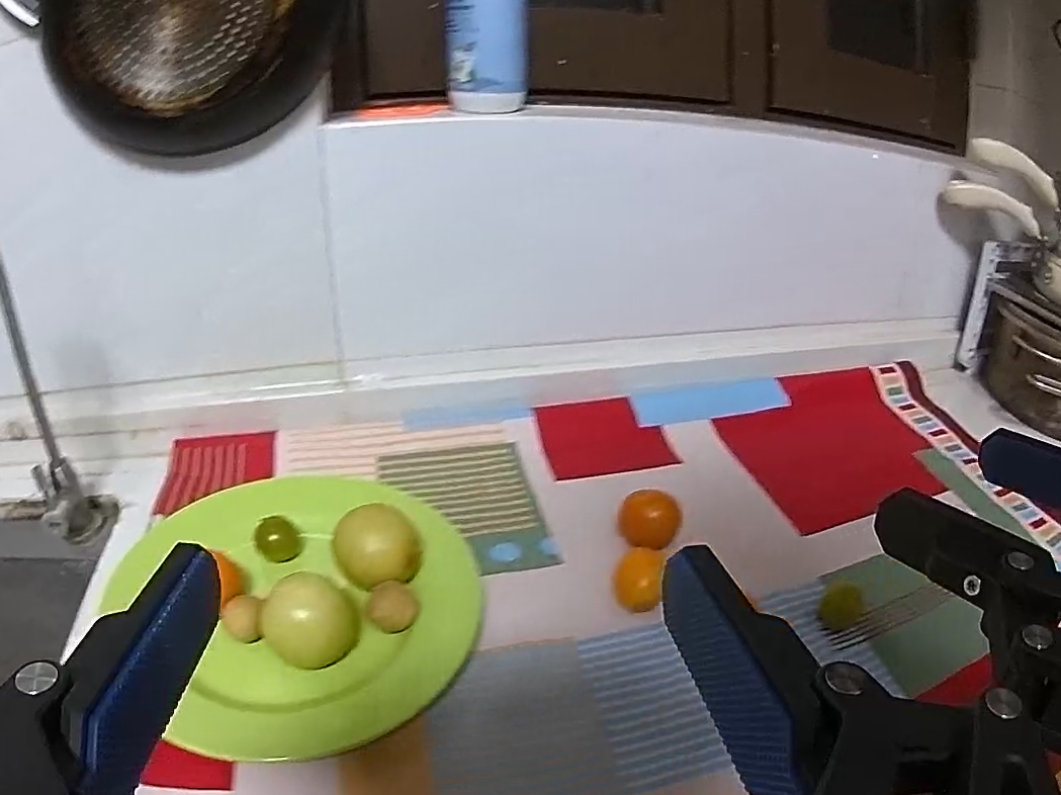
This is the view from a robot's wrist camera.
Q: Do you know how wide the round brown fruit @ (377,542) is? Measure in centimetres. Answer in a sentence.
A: The true width of the round brown fruit @ (377,542) is 4.7 cm.
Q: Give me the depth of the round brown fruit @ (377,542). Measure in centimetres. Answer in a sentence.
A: Along the camera's viewing axis, the round brown fruit @ (377,542) is 32.4 cm out.
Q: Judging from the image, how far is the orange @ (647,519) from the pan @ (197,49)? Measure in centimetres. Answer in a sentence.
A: The 3D distance between the orange @ (647,519) and the pan @ (197,49) comes to 40.1 cm.
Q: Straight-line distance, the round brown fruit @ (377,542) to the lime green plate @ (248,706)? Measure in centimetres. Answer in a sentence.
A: The direct distance between the round brown fruit @ (377,542) and the lime green plate @ (248,706) works out to 11.2 cm.
